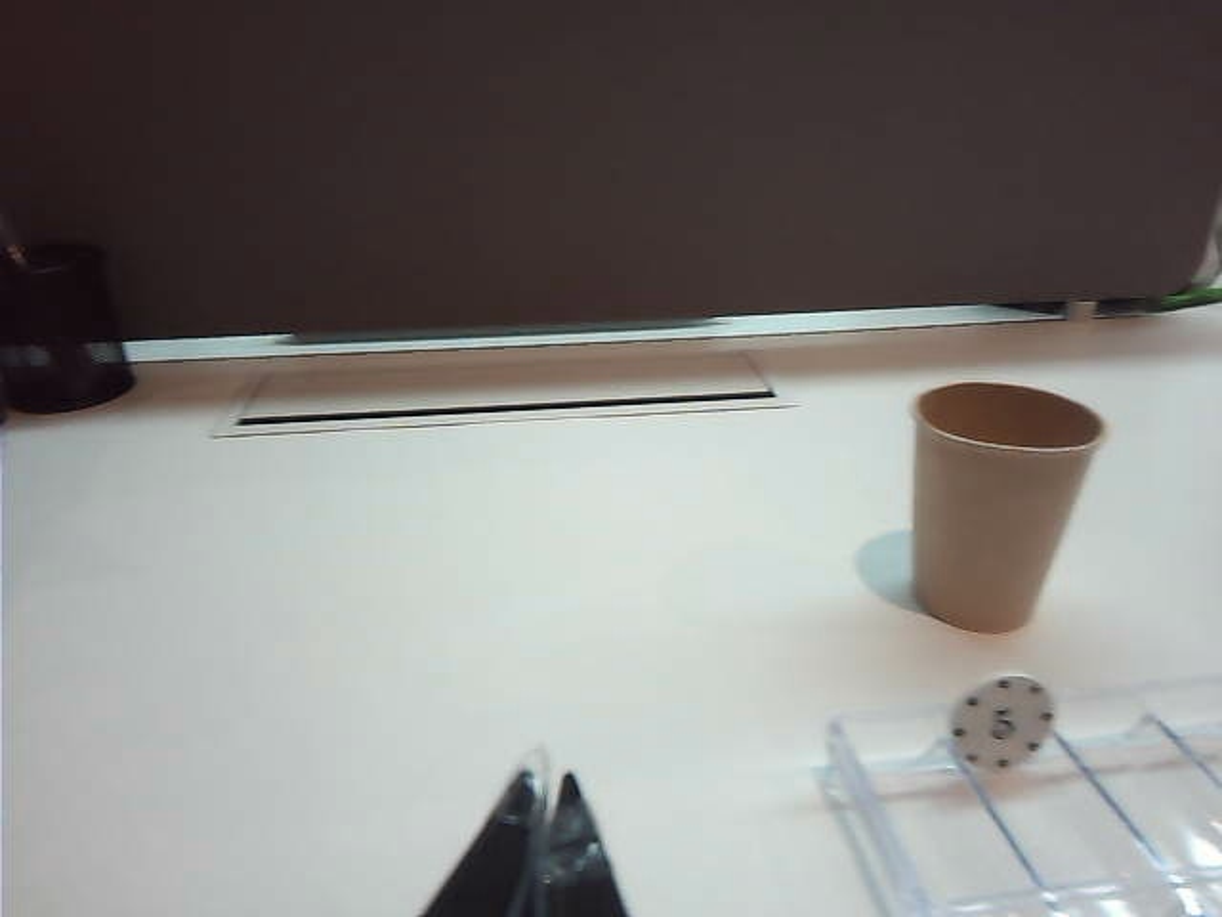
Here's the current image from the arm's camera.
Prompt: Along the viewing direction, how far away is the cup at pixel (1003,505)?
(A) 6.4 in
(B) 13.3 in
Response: B

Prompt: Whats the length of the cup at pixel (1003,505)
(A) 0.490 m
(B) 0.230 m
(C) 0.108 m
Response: C

